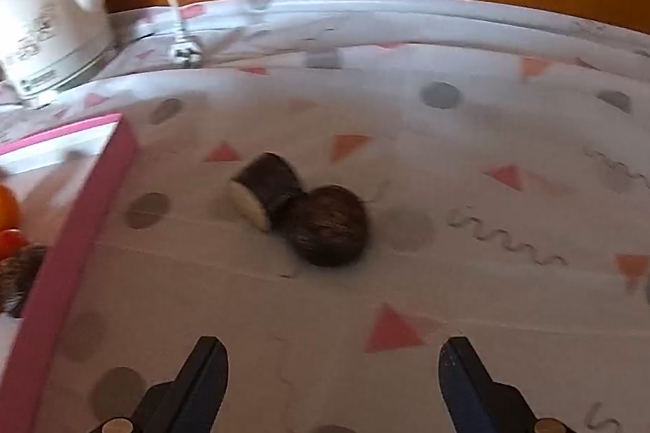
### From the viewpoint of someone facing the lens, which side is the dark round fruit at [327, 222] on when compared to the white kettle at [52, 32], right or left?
left

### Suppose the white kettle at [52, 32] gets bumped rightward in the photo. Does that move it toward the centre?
yes

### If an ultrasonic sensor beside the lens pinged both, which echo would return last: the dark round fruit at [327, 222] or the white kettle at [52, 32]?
the white kettle

